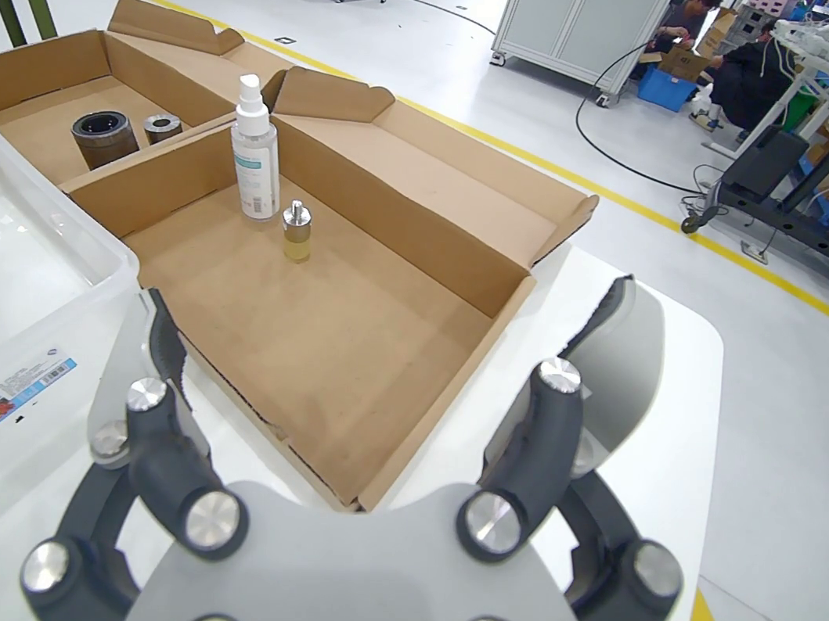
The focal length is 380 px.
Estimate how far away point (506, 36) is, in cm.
268.9
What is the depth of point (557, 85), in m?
2.678
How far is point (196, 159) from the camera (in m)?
0.376
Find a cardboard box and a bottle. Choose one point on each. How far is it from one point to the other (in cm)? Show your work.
Cardboard box: at (346, 353), depth ≈ 31.4 cm
Bottle: at (255, 138), depth ≈ 32.8 cm
Difference across the image ≈ 20.3 cm
Depth difference = 32.8 - 31.4 = 1.4 cm
Distance = sqrt(difference across the image^2 + depth difference^2) = sqrt(20.3^2 + 1.4^2) = 20.3 cm
